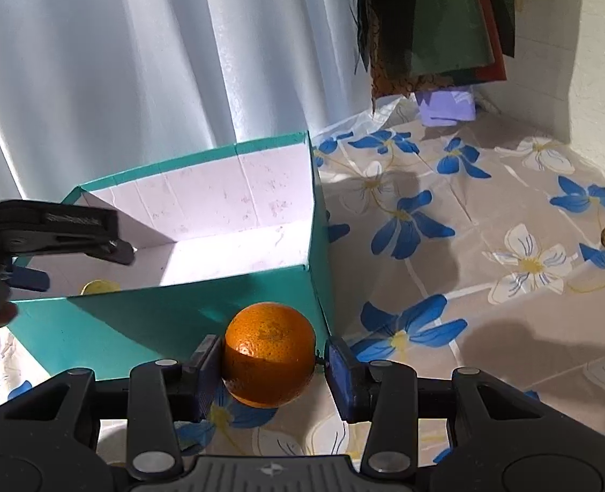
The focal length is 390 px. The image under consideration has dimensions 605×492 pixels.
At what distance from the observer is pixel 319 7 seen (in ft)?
1.688

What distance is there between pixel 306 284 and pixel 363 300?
0.123 metres

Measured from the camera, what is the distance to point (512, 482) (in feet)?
0.156

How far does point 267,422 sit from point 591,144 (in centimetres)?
52.7

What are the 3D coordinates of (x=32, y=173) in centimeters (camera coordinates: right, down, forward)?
(-38.7, -10.7, 47.7)

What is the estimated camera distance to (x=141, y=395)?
75mm

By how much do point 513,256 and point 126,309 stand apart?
33.9 cm

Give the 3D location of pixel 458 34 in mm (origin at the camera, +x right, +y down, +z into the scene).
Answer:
(155, -204, 328)

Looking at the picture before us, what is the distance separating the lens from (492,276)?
33.4cm

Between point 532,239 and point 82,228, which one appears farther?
point 532,239

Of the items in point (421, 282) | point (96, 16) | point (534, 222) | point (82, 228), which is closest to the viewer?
point (82, 228)

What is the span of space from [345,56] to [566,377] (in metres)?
0.531

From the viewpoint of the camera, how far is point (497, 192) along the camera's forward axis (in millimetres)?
432

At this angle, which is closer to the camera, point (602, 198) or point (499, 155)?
point (602, 198)

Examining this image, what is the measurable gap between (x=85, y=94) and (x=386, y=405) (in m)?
0.564

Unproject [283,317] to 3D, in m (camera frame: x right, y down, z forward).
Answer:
(-0.006, 0.024, 0.134)

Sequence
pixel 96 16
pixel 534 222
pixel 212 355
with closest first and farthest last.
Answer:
pixel 212 355 < pixel 534 222 < pixel 96 16

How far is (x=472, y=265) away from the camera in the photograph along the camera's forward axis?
351 mm

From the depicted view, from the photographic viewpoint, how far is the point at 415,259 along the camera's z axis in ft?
1.220

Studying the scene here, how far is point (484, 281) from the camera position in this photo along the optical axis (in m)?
0.332

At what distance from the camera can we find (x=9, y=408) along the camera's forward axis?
60 mm

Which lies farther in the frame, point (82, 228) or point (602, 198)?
point (602, 198)

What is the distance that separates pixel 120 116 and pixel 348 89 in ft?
1.173
